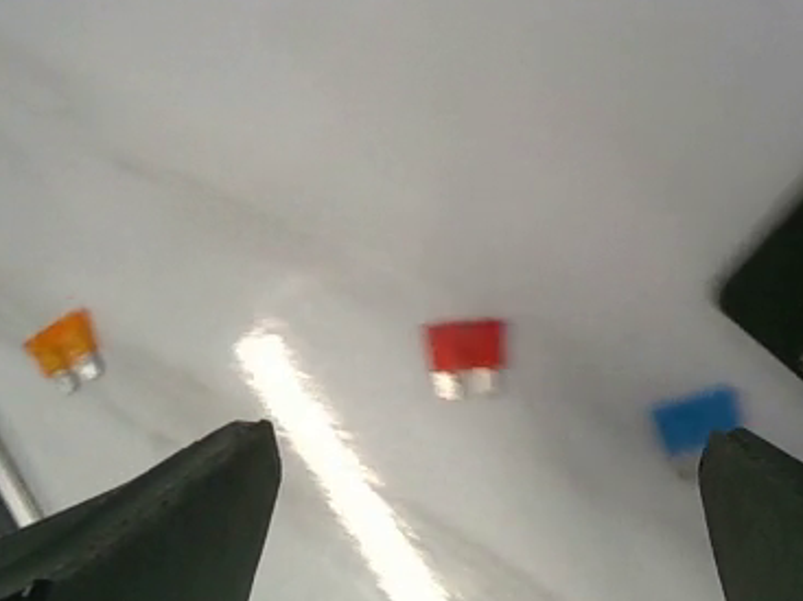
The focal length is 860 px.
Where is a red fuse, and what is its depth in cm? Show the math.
Position in the image: (467, 350)
Edges: (430, 362), (506, 355)
Size in pixels = sqrt((506 - 430)^2 + (362 - 355)^2) = 76 px
Actual size ≈ 1.9 cm
Depth = focal length * actual size / size in pixels = 860 * 1.9 / 76 = 21.5 cm
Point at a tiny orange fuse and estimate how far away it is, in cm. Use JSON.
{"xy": [64, 346], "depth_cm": 24.0}
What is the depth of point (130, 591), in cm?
9.1
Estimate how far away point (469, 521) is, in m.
0.211
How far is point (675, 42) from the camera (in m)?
0.203
